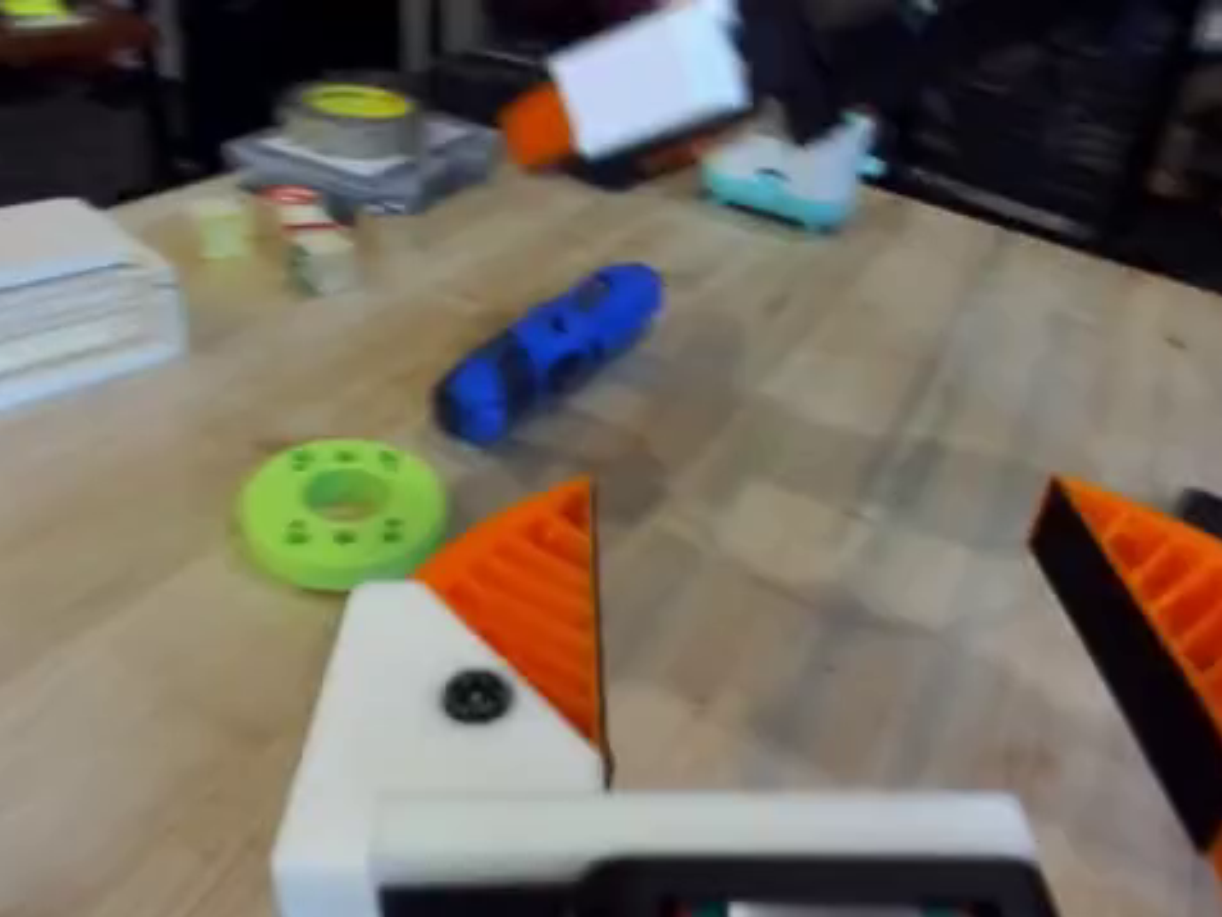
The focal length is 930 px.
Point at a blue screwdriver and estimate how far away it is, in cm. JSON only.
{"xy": [554, 347], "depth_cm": 51.4}
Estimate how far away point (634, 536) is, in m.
0.45
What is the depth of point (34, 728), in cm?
32.1
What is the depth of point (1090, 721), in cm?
39.9
